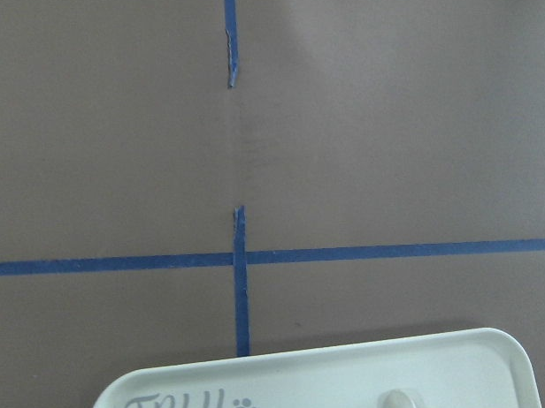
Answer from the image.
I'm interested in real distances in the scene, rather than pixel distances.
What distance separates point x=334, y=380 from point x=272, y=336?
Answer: ~2.1 inches
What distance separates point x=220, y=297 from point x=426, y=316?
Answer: ~6.2 inches
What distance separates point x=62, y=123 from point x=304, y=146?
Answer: ~7.4 inches
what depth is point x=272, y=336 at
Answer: ~11.5 inches
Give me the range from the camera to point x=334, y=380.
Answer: ~11.3 inches
